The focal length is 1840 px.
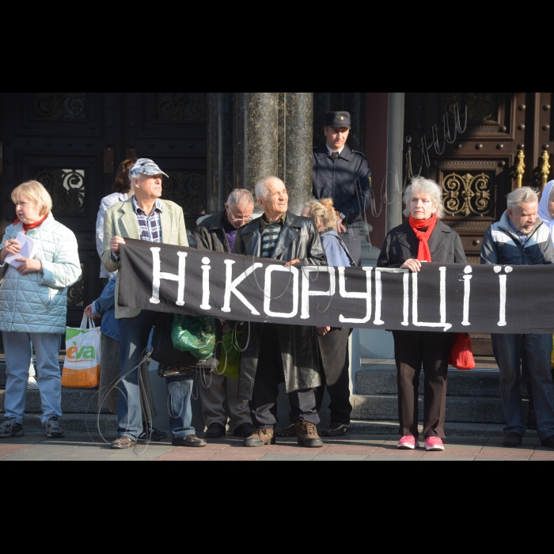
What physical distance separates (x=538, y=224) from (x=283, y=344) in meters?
2.06

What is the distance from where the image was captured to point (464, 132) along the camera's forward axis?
59.2 ft

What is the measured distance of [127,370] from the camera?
43.4 feet

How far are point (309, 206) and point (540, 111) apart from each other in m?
4.50

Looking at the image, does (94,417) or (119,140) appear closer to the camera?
(94,417)

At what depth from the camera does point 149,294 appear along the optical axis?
12961 mm

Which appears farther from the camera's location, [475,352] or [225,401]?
[475,352]

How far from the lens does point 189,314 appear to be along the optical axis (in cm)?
1304

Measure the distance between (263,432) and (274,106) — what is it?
3.70 meters

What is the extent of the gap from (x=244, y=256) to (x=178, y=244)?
0.61 metres

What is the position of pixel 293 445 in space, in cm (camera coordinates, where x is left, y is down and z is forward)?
(-12, 123, 1340)

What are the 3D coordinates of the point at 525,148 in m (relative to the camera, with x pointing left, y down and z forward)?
(-2.43, -1.25, 17.98)

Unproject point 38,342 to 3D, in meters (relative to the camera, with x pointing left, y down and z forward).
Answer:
(1.82, 0.50, 14.05)

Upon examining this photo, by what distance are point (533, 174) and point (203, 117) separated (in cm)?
331

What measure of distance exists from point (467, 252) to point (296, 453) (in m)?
5.89

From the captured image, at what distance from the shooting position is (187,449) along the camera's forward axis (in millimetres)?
13070

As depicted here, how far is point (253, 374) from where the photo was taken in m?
13.3

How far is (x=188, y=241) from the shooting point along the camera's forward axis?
14.2 m

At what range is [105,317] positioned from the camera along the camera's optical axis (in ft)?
45.4

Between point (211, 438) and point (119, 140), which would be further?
point (119, 140)

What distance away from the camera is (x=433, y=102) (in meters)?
18.2
